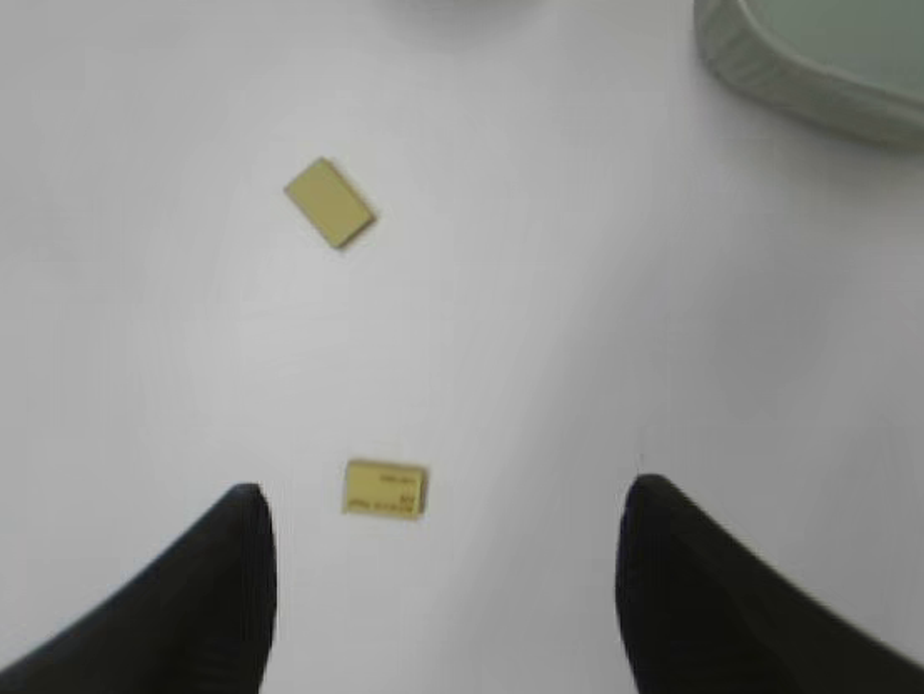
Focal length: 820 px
Verify: width of the eraser > 1cm? Write 1 for yes and 0 for no.
Answer:
1
How long is the eraser?
Answer:
about 3.3cm
distance camera the eraser
Answer:
about 33.7cm
